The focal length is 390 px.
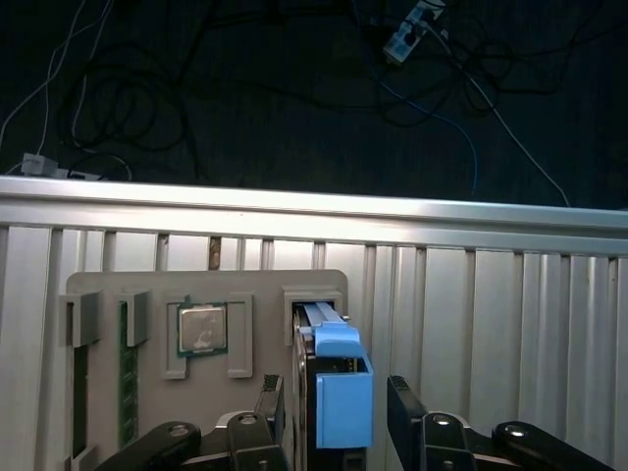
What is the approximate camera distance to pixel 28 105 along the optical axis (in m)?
1.11

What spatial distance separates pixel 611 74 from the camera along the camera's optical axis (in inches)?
46.58

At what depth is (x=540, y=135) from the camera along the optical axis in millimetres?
1171

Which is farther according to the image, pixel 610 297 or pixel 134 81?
pixel 134 81

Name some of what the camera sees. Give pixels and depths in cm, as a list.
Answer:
- grey holder tray (152,392): 28.1 cm
- disk (340,402): 13.7 cm
- processor chip (201,328): 27.6 cm
- ribbed aluminium table (491,294): 30.4 cm

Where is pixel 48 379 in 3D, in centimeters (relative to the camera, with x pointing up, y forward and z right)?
(-10.3, 28.5, -19.7)

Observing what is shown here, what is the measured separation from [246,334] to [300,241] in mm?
79

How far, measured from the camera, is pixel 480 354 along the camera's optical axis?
30.2 centimetres

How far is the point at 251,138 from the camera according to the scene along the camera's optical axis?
1129mm

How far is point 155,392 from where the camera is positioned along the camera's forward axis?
281mm

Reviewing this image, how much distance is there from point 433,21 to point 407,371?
1186mm

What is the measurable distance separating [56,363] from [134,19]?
3.837ft

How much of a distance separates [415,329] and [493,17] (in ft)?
4.06

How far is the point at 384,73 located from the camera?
1.15 m

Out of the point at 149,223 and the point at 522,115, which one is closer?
the point at 149,223

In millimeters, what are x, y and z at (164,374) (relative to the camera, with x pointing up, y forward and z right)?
(-94, 272, -105)

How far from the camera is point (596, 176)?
3.858 feet
